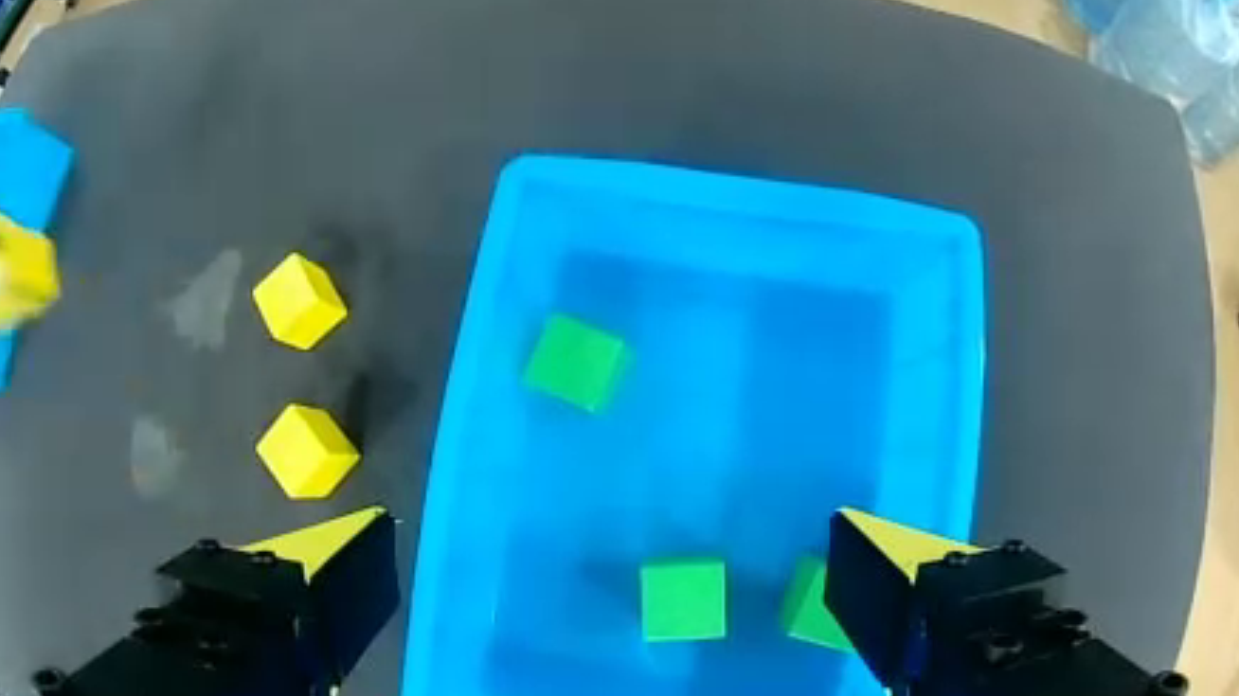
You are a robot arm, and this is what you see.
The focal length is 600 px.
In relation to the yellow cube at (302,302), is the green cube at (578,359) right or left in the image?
right
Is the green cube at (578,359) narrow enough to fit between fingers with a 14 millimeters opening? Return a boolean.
false
